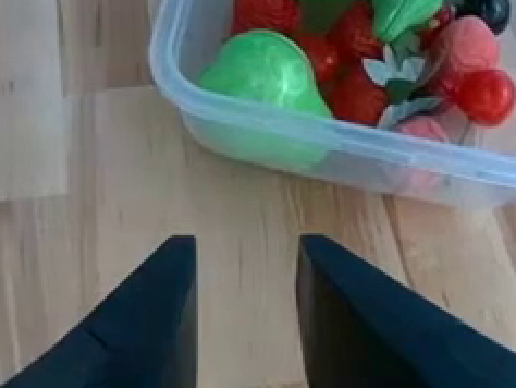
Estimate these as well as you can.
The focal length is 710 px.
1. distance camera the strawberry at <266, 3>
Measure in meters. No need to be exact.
About 0.31 meters
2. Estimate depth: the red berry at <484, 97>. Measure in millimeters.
About 306 millimeters
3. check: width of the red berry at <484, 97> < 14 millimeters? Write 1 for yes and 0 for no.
0
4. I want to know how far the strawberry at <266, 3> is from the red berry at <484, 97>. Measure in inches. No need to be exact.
About 4 inches
